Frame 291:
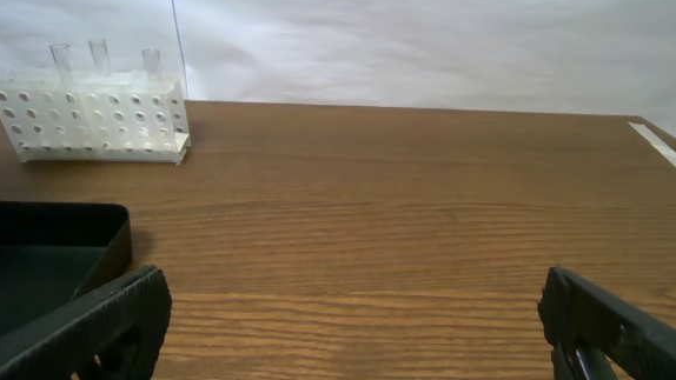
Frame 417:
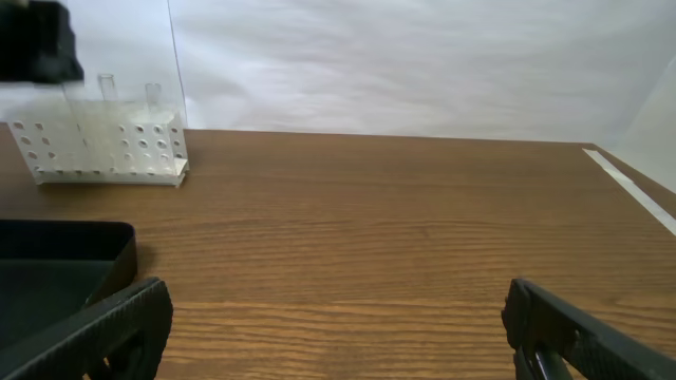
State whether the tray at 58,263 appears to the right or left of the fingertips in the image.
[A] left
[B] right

[A] left

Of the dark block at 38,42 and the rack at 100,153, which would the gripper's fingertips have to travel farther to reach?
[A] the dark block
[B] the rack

[B] the rack

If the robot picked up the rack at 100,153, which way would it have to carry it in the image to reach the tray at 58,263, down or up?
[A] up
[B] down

[B] down

